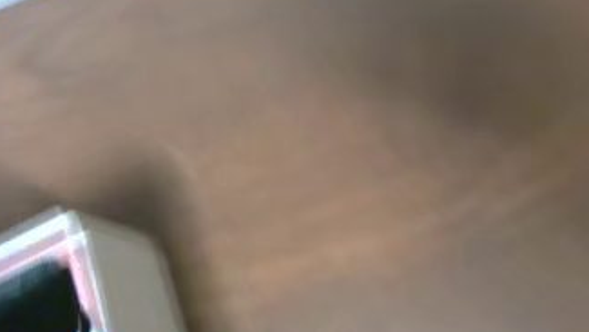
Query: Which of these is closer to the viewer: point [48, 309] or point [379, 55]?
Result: Point [48, 309]
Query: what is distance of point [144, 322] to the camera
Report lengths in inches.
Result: 14.1 in
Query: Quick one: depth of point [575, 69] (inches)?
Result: 14.4 in
